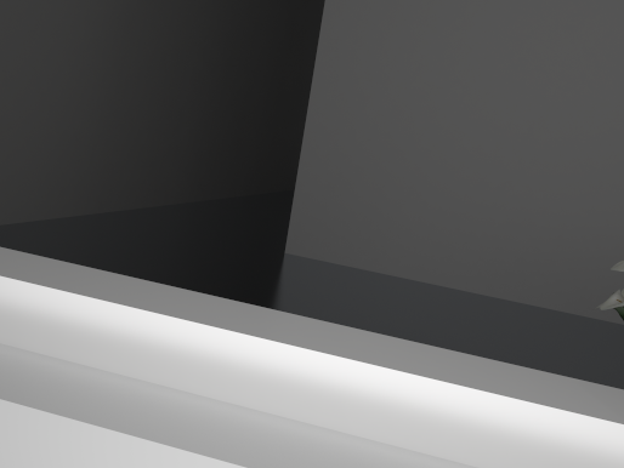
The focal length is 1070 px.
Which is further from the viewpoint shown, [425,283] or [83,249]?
[425,283]

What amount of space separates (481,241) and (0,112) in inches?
117

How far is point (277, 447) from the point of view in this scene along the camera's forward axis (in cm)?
84

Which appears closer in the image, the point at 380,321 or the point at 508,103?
the point at 380,321

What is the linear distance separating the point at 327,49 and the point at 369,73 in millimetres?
331

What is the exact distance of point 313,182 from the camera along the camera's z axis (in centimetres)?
695

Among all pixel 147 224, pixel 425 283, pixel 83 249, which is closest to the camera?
pixel 83 249

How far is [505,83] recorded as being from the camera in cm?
646

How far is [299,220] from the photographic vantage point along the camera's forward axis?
23.0ft

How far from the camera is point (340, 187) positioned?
6.89 metres

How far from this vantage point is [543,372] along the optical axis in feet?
3.09

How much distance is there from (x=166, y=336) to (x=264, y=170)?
30.2 feet

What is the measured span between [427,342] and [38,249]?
2.24 metres

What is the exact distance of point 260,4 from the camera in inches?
365

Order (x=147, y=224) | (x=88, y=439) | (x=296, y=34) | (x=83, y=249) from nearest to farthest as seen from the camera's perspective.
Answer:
(x=88, y=439), (x=83, y=249), (x=147, y=224), (x=296, y=34)

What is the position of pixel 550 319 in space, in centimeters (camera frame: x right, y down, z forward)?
(137, 49, 617)

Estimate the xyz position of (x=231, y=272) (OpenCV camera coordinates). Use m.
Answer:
(-0.45, 0.21, 6.15)

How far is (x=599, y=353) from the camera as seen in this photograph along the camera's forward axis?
5.47 metres

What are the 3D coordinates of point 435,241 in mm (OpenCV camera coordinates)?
(771, 47, 6702)

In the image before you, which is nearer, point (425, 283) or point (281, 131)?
point (425, 283)

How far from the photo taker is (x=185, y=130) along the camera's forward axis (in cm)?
846

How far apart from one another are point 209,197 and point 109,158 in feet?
5.66

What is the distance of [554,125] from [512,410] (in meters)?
5.74
